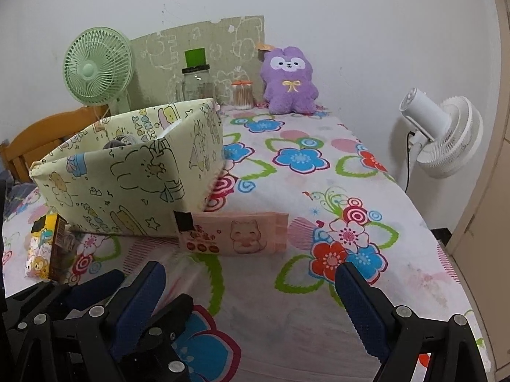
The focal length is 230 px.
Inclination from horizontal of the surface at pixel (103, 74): 80 degrees
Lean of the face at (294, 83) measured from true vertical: 34 degrees
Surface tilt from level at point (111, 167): 84 degrees
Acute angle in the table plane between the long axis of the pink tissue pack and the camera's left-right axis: 4 degrees
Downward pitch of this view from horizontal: 34 degrees
